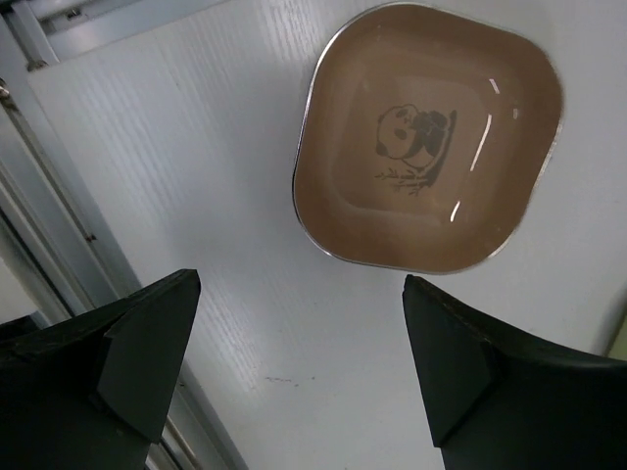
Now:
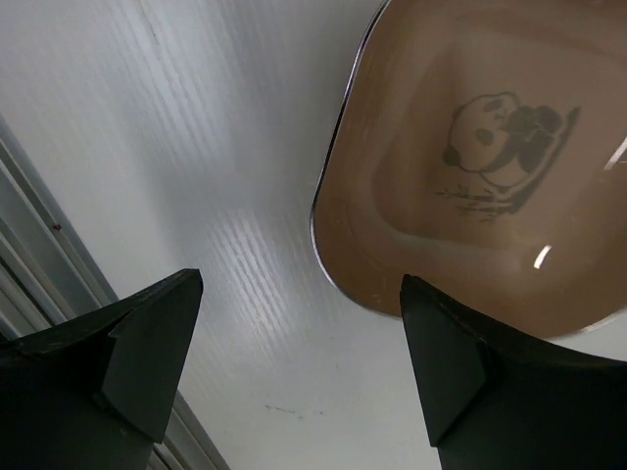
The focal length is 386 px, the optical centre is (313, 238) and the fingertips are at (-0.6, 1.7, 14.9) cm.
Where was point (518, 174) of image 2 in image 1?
[427, 158]
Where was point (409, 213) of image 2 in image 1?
[360, 193]
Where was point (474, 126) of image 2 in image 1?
[392, 127]
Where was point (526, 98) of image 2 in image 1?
[421, 106]
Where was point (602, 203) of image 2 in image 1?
[482, 171]
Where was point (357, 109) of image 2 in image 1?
[316, 115]
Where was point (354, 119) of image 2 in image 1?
[315, 122]
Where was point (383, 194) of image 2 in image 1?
[340, 180]
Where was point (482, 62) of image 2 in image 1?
[390, 85]
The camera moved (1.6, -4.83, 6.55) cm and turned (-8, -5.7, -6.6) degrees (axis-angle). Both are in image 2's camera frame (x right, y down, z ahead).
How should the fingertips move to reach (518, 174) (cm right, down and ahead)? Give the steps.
Match in image 1: (427, 158)
Lens distortion: small
Corrected for the turn = (427, 158) rotated by (8, 5.7, 6.6) degrees = (488, 113)
Disparity in y = 113 − 174 = -61 px
Pixels from centre = 113 − 238 = -125 px
Depth = (focal length × move down − pixels from centre × move ahead) ÷ disparity = (386 × (-4.83) − (-125) × 6.55) ÷ (-61) = (-1864.38 − (-818.75)) ÷ (-61) = -1045.63 ÷ (-61) = 17.1 cm
Right of the camera = (x − centre x) × depth ÷ focal length = (518 − 313) × 17.1 ÷ 386 = 9.1 cm
Down from the camera = (y − centre y) × depth ÷ focal length = (174 − 238) × 17.1 ÷ 386 = -2.8 cm
Offset = (right, down, depth) − fingertips = (9.1, -2.8, 17.1) − (-0.6, 1.7, 14.9) = (9.7, -4.5, 2.2) cm
Between the fingers? no
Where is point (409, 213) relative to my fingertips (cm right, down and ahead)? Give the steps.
Match in image 1: (360, 193)
Lens distortion: small
Corrected for the turn = (360, 193) rotated by (8, 5.7, 6.6) degrees = (410, 144)
Disparity in y = 144 − 213 = -69 px
Pixels from centre = 144 − 238 = -94 px
Depth = (focal length × move down − pixels from centre × move ahead) ÷ disparity = (386 × (-4.83) − (-94) × 6.55) ÷ (-69) = (-1864.38 − (-615.7)) ÷ (-69) = -1248.68 ÷ (-69) = 18.1 cm
Right of the camera = (x − centre x) × depth ÷ focal length = (409 − 313) × 18.1 ÷ 386 = 4.5 cm
Down from the camera = (y − centre y) × depth ÷ focal length = (213 − 238) × 18.1 ÷ 386 = -1.2 cm
Offset = (right, down, depth) − fingertips = (4.5, -1.2, 18.1) − (-0.6, 1.7, 14.9) = (5.1, -2.9, 3.2) cm
Between the fingers? no
